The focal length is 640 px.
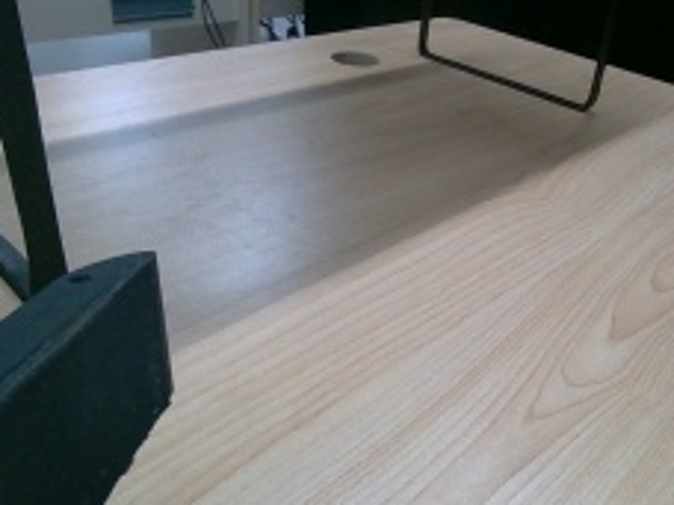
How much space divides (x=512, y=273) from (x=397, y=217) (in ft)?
0.301

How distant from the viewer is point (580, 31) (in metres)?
1.317

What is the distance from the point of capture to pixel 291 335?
328 millimetres

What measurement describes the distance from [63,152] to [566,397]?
395 millimetres

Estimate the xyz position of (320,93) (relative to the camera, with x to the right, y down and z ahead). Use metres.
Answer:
(-0.015, -0.162, 0.652)

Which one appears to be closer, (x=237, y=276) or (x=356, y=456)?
(x=356, y=456)

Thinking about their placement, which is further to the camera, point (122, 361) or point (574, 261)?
point (574, 261)

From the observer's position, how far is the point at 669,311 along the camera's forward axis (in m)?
0.363

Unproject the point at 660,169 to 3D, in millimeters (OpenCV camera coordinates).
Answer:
(288, -74, 544)

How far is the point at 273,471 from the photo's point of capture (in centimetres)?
25.6

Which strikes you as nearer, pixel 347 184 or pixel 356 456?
pixel 356 456

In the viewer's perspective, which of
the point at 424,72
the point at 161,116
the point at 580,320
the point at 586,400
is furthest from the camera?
the point at 424,72

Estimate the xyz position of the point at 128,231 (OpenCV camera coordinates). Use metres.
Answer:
(-0.125, -0.013, 0.405)

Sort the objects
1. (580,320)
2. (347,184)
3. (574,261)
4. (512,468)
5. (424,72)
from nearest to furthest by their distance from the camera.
(512,468) → (580,320) → (574,261) → (347,184) → (424,72)

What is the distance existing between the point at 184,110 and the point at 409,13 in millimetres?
1207

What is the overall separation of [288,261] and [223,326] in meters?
0.070

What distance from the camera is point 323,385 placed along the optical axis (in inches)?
11.78

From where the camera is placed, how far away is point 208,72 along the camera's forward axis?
27.02 inches

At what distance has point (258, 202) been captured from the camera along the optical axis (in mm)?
449

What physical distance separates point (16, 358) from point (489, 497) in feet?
0.720

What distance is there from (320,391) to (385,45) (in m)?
0.637

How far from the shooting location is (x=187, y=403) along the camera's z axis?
0.286 m

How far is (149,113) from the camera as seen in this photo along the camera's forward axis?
57.3cm
